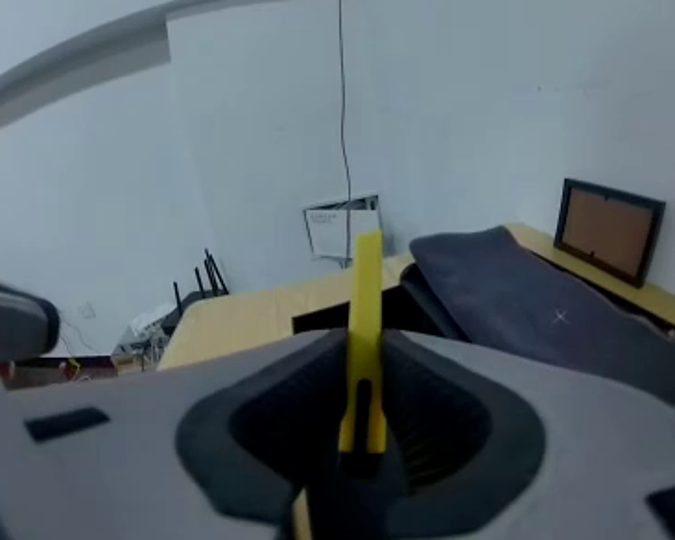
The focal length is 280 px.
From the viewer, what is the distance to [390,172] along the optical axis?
0.927 metres

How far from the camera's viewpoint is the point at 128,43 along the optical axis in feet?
2.201

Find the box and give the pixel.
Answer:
(319, 327)

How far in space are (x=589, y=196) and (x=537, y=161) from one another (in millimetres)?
116

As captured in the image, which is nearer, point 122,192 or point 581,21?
point 581,21

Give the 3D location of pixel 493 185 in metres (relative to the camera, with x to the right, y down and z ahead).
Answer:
(0.325, -0.165, 0.506)

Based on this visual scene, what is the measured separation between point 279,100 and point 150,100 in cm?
50.1

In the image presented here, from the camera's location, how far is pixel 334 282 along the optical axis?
0.443m

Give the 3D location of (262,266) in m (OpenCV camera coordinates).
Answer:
(-0.287, -0.009, 1.074)

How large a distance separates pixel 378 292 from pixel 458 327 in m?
0.118

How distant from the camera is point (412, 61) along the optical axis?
620 mm

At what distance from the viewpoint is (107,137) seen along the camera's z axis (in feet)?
2.720

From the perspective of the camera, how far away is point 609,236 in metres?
0.271

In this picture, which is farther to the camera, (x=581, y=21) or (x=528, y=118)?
(x=528, y=118)

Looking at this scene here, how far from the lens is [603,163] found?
254 mm

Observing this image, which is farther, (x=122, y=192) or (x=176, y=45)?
(x=122, y=192)

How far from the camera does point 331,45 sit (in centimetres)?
71.7

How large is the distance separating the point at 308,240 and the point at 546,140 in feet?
2.768
